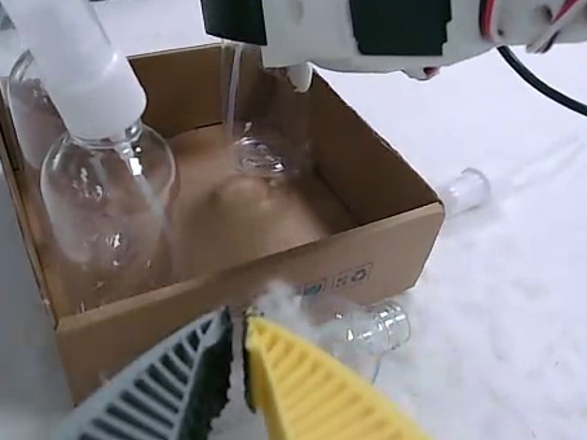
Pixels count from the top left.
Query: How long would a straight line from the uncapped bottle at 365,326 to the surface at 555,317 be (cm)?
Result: About 8.7 cm.
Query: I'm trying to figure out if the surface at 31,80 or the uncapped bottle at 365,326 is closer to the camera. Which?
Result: The surface at 31,80.
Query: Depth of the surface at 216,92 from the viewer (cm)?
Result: About 32.7 cm.
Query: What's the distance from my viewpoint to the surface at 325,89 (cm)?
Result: About 28.5 cm.
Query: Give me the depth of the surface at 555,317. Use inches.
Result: About 10.4 in.
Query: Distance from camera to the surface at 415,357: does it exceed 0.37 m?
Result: No.
